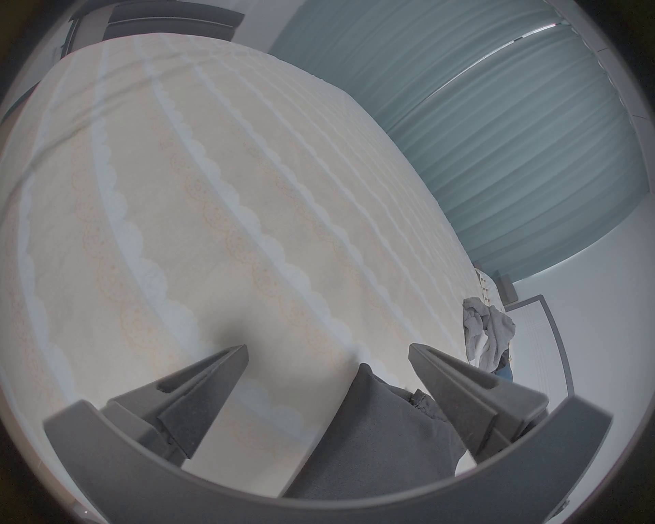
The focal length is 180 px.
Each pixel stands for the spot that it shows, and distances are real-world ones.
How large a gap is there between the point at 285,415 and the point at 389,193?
0.394 m

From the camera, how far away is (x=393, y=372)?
15.7cm

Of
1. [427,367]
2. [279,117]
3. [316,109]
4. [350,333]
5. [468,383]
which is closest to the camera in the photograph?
[468,383]

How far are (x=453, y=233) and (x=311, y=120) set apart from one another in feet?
3.149

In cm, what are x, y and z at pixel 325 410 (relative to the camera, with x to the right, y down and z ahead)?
(0.0, 10.5, 10.3)

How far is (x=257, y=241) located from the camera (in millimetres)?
126

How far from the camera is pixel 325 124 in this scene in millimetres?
306

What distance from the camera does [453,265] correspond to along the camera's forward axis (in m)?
0.518

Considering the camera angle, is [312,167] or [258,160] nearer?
[258,160]

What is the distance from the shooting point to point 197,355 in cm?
7.4

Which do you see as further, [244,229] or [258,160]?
[258,160]

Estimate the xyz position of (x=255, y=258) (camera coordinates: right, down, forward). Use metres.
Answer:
(-0.050, -0.003, 0.120)

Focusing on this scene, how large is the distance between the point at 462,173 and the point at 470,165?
0.090 m

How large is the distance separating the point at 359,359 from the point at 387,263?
5.14 inches

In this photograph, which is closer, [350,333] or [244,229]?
[244,229]

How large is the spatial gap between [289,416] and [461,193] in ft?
5.272

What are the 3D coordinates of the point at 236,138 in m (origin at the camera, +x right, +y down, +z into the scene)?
(-0.092, -0.128, 0.147)

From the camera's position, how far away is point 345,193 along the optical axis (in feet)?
0.757

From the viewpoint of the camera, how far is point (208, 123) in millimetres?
131

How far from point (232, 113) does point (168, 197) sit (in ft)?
0.486

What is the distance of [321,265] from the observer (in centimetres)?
15.5

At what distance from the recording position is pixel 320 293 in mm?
142

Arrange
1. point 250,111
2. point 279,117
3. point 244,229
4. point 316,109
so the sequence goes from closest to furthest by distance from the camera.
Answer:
point 244,229, point 250,111, point 279,117, point 316,109
